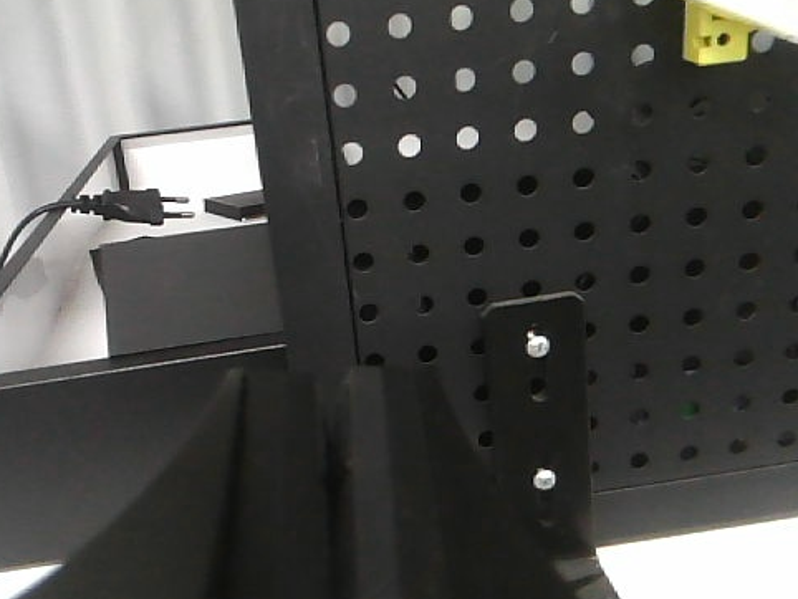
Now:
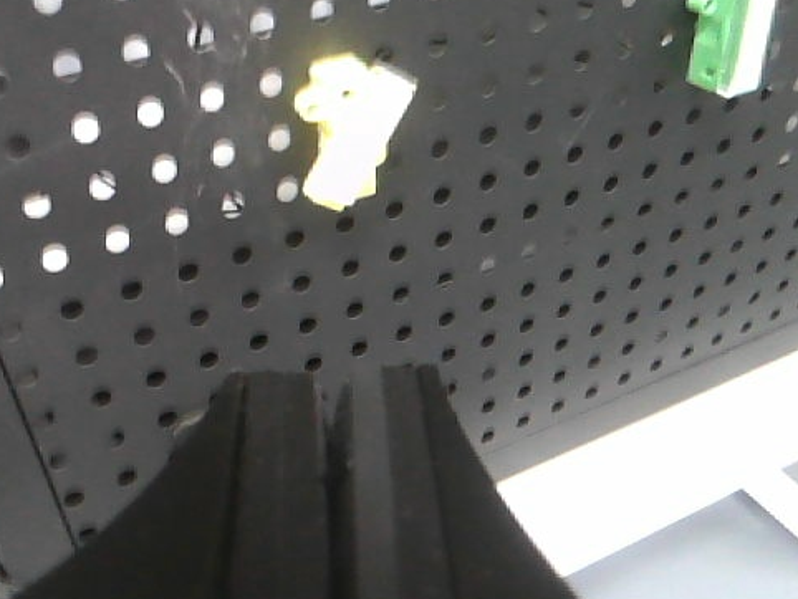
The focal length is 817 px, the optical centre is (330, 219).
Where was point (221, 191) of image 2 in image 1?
[574, 42]
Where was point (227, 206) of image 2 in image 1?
[578, 60]
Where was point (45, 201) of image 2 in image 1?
[408, 21]
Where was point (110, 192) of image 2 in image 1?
[467, 24]
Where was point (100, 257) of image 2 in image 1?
[445, 93]
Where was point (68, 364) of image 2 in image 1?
[396, 205]
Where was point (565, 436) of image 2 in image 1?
out of view
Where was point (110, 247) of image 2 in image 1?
[456, 84]
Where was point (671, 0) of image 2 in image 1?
out of view
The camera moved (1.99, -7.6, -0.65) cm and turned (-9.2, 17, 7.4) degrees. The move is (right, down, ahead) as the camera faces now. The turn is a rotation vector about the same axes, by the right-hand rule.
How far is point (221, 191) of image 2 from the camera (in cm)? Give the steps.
Match in image 1: (574, 42)
Lens distortion: small
Corrected for the turn = (574, 42) rotated by (9.2, -17, -7.4) degrees = (297, -107)
Shift in y = -107 - 191 = -298 px
Pixels from centre = -107 - 219 = -326 px
Depth = (focal length * move down - pixels from centre * move ahead) / shift = (817 * (-7.6) - (-326) * (-0.65)) / (-298) = (-6209.2 - 211.9) / (-298) = -6421.1 / (-298) = 21.5 cm
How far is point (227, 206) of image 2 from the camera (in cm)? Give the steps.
Match in image 1: (578, 60)
Lens distortion: small
Corrected for the turn = (578, 60) rotated by (9.2, -17, -7.4) degrees = (303, -88)
Shift in y = -88 - 206 = -294 px
Pixels from centre = -88 - 219 = -307 px
Depth = (focal length * move down - pixels from centre * move ahead) / shift = (817 * (-7.6) - (-307) * (-0.65)) / (-294) = (-6209.2 - 199.55) / (-294) = -6408.75 / (-294) = 21.8 cm
